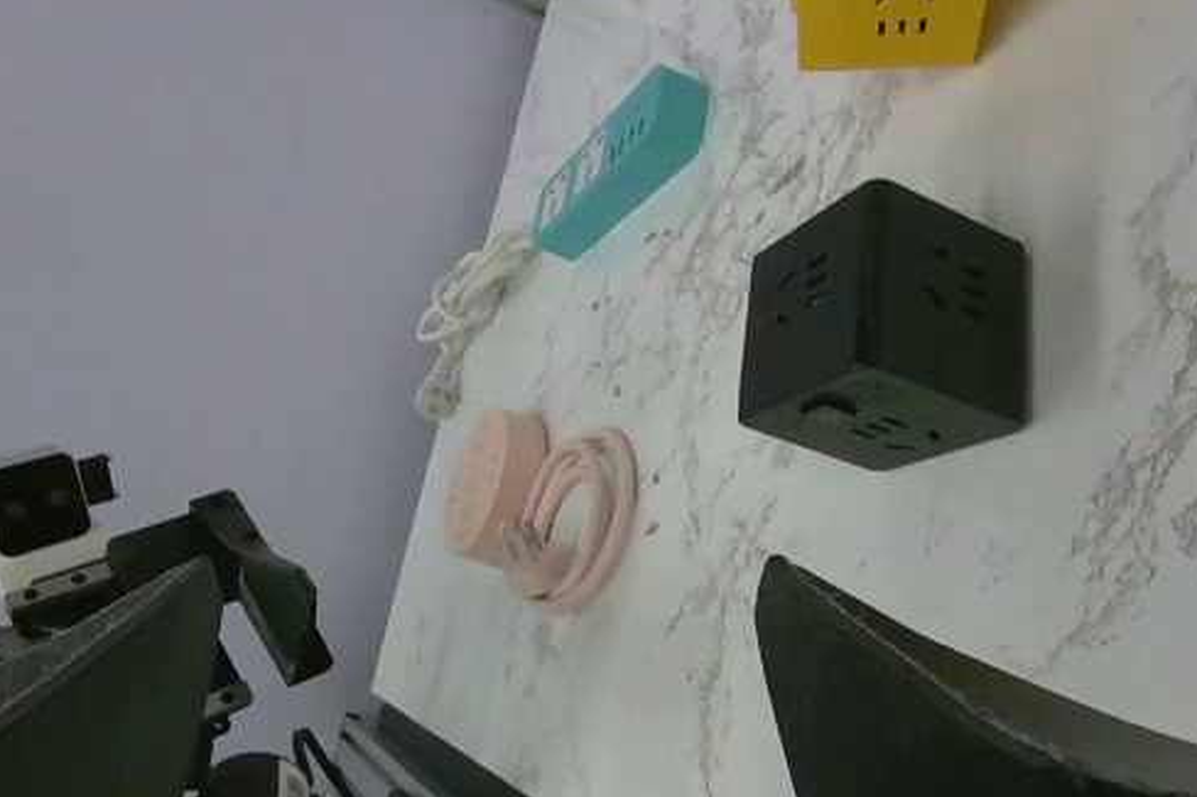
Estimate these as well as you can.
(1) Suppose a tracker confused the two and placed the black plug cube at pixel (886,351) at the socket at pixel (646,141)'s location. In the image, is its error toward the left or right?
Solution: Left.
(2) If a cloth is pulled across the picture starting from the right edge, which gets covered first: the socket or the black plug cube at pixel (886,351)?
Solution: The black plug cube.
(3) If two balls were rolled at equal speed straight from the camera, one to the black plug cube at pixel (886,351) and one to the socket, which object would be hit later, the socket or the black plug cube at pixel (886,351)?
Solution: The socket.
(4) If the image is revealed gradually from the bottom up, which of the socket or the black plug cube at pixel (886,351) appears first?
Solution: The black plug cube.
